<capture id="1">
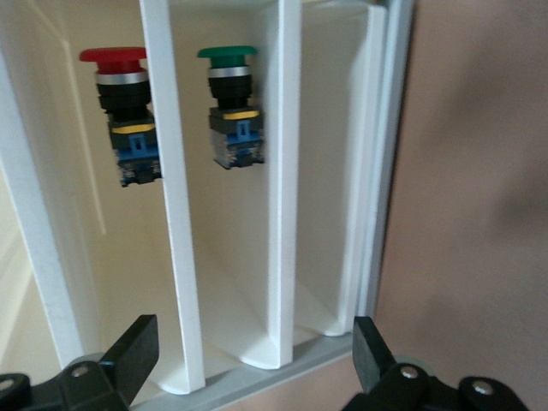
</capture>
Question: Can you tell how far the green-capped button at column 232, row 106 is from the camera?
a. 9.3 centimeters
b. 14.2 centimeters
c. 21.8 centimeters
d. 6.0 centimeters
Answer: c

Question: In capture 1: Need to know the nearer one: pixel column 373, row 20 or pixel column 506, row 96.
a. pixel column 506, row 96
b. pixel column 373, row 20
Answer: a

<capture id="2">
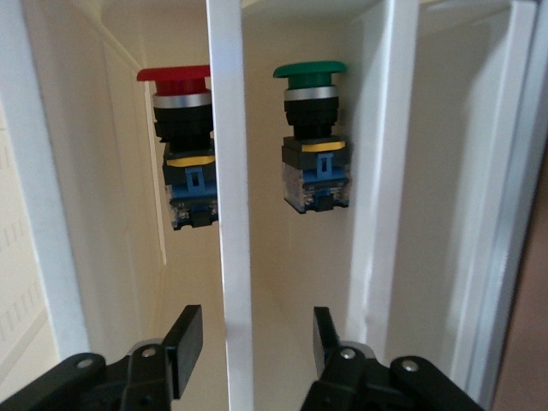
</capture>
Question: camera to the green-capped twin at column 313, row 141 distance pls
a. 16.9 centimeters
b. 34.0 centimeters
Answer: a

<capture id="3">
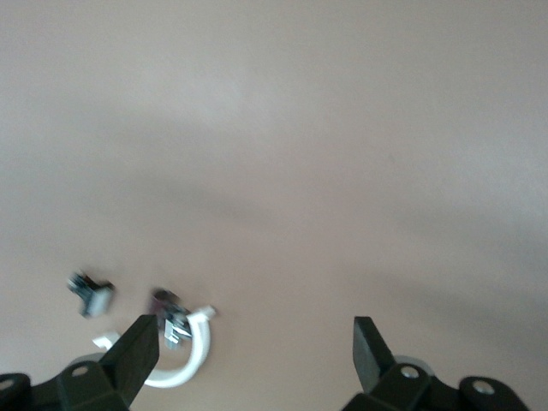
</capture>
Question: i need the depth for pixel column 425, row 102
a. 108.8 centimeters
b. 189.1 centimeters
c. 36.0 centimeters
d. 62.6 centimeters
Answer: c

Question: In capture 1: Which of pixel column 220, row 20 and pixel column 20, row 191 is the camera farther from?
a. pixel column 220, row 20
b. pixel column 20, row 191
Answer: a

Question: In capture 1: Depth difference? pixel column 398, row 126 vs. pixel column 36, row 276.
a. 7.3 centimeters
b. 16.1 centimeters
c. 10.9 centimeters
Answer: a

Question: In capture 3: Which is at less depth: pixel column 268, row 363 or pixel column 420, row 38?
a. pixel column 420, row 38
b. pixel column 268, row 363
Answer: a

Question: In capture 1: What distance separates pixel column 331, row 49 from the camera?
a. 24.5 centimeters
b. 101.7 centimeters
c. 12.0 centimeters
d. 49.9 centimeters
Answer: a

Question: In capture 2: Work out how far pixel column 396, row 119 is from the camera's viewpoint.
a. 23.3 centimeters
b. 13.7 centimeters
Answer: b

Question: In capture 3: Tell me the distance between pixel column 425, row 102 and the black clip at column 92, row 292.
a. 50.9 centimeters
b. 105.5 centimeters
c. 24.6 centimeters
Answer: a

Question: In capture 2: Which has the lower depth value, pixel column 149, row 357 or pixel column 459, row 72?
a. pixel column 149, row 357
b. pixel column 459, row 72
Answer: a

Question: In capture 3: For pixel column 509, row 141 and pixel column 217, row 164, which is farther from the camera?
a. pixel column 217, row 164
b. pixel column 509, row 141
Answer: a

